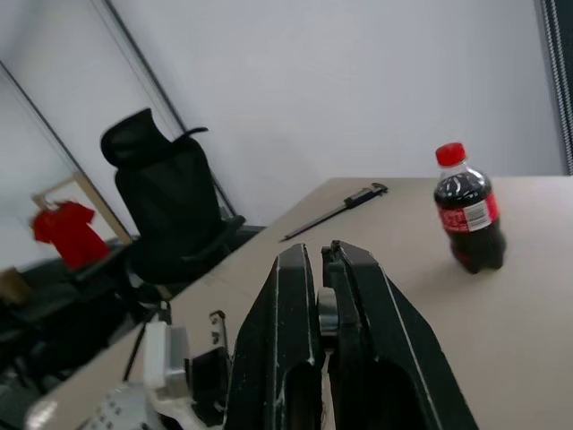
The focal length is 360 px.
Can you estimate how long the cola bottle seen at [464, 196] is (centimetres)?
14.2 centimetres
